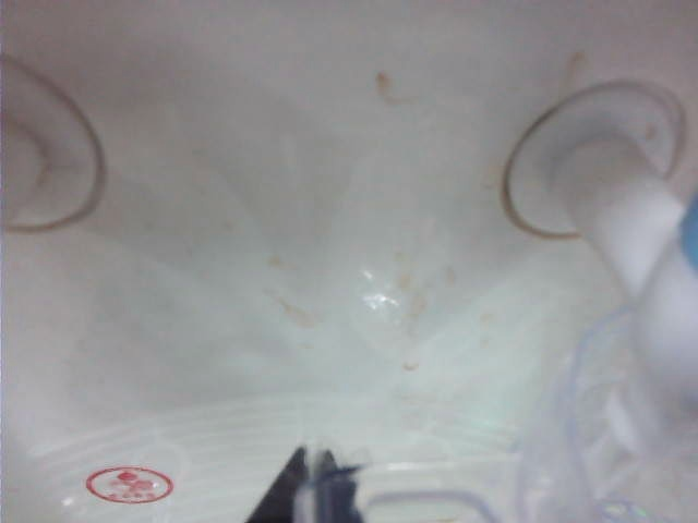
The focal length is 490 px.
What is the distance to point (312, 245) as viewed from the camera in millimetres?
101

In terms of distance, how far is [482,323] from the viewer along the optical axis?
0.406 ft

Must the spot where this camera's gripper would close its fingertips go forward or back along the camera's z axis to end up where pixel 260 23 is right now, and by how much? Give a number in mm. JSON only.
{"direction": "back", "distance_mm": 22}

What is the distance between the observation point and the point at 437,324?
12.2 cm

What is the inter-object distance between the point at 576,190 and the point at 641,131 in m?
0.016

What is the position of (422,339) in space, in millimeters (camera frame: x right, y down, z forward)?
(16, 19, 125)

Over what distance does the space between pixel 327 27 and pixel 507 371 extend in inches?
4.05

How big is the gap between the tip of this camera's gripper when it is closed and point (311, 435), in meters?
0.053

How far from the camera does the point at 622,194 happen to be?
8.5 centimetres

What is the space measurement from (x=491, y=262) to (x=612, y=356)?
59mm

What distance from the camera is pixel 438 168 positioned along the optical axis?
0.092 m

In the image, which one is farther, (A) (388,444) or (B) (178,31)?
(A) (388,444)

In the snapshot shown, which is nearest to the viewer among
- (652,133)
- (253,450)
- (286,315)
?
(652,133)

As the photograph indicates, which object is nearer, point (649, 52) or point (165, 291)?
point (649, 52)

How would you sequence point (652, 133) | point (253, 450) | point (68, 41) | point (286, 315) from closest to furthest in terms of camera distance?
point (68, 41)
point (652, 133)
point (286, 315)
point (253, 450)

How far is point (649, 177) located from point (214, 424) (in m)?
0.118

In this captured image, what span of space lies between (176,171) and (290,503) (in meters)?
0.059

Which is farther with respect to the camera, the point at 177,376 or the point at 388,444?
the point at 388,444

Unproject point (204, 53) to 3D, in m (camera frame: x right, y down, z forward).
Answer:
(-0.023, -0.031, 0.074)

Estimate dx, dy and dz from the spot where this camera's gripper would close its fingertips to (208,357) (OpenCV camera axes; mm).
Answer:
(-26, -15, 23)

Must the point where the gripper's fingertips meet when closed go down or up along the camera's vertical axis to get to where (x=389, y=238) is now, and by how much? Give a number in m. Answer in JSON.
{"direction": "up", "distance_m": 0.043}

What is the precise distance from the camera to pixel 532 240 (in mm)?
107

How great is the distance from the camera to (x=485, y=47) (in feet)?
0.258

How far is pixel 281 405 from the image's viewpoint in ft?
0.443

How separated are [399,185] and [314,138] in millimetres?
19

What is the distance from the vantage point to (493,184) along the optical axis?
3.79 inches

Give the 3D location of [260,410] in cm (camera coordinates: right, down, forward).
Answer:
(-2.7, 4.0, 13.5)
